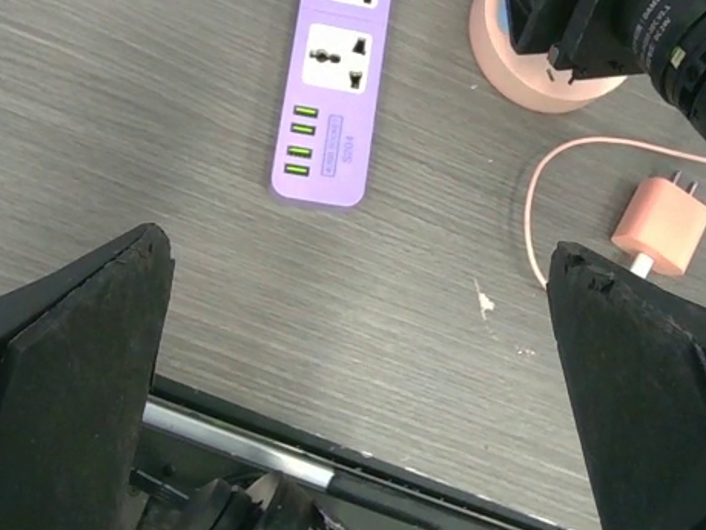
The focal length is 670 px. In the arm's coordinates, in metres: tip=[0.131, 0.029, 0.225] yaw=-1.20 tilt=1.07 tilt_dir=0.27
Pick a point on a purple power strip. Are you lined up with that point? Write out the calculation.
Purple power strip: at (339, 34)
Where the gripper would land if lowered vertically: (292, 282)
Gap right in the image: about 0.019 m
Gap up in the image: about 0.131 m
Image right, in the arm's axes = (cos(yaw), sin(yaw)) = (cos(-1.20), sin(-1.20)) = (0.362, -0.932)
Image up, in the arm's axes = (-sin(yaw), cos(yaw)) = (0.932, 0.362)
Move = gap right * image right + gap up * image up = 0.019 * (0.362, -0.932) + 0.131 * (0.932, 0.362) = (0.129, 0.030) m
New position = tip + move = (0.131, 0.029) + (0.129, 0.030) = (0.260, 0.059) m
Distance to move = sqrt(0.129^2 + 0.030^2) = 0.132 m
Lined up (within 0.02 m)? 0.132 >= 0.02, so no
